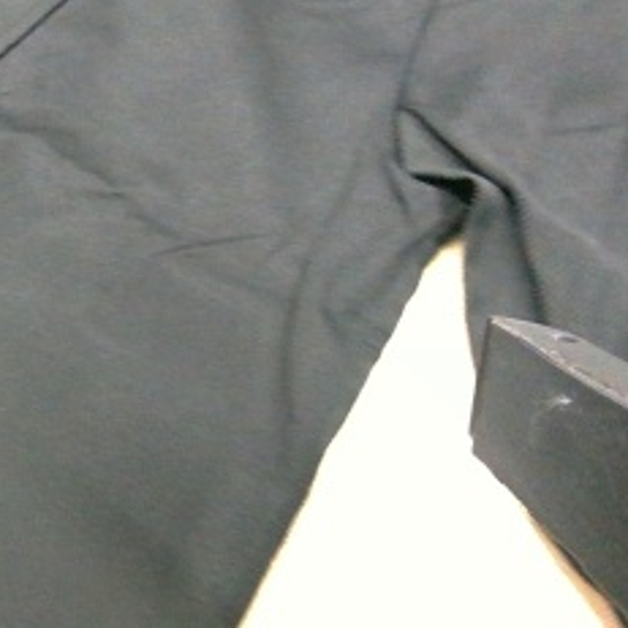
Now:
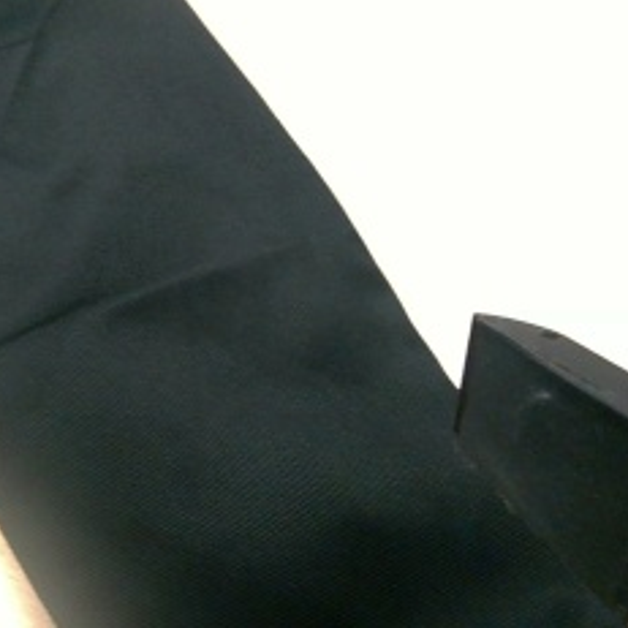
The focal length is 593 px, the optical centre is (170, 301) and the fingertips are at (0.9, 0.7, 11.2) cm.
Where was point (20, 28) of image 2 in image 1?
[599, 106]
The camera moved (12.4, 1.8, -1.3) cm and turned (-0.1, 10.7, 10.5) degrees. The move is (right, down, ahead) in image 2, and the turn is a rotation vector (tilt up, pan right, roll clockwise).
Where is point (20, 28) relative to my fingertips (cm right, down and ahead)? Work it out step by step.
Same point in image 1: (599, 106)
Lens distortion: small
Without the rotation = (599, 106) rotated by (0.1, -10.7, -10.5) degrees = (413, 66)
Disparity in x = 413 − 20 = 393 px
Pixels from centre = 413 − 170 = 243 px
Depth = (focal length × move right − pixels from centre × move ahead) ÷ disparity = (593 × 12.4 − 243 × (-1.3)) ÷ 393 = (7353.2 − (-315.9)) ÷ 393 = 7669.1 ÷ 393 = 19.5 cm
Right of the camera = (x − centre x) × depth ÷ focal length = (20 − 170) × 19.5 ÷ 593 = -4.9 cm
Down from the camera = (y − centre y) × depth ÷ focal length = (28 − 301) × 19.5 ÷ 593 = -9.0 cm
From the fingertips = (right, down, depth) − fingertips = (-4.9, -9.0, 19.5) − (0.9, 0.7, 11.2) = (-5.8, -9.7, 8.3) cm
If I closed now, would that point be between the fingertips? no
